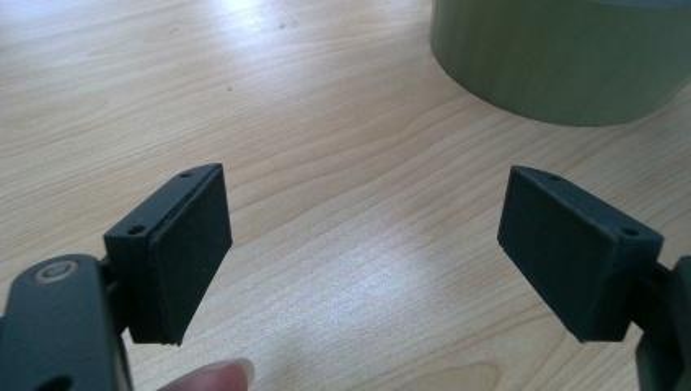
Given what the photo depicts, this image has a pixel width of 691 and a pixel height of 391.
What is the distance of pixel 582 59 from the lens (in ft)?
0.565

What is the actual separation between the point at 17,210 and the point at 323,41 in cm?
21.1

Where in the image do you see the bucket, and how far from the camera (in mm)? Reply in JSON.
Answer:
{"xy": [563, 56], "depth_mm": 174}

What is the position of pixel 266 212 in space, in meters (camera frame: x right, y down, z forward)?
(-0.040, 0.009, 0.178)

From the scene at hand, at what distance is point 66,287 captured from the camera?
0.203 ft

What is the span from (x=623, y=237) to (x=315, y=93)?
0.628 ft

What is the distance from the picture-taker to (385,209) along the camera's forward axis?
178 millimetres

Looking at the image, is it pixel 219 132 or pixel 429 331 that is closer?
pixel 429 331

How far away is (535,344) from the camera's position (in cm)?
14.1

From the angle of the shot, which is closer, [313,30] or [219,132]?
[219,132]

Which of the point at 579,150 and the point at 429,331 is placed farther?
the point at 579,150

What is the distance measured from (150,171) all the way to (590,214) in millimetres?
199

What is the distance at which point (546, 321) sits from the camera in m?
0.146

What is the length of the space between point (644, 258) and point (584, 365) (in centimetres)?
9.5

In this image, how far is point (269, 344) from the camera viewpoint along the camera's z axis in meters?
0.143

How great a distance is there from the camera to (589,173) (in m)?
0.189

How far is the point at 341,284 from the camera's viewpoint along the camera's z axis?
15.6 cm

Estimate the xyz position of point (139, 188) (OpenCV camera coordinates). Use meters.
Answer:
(-0.110, -0.004, 0.187)
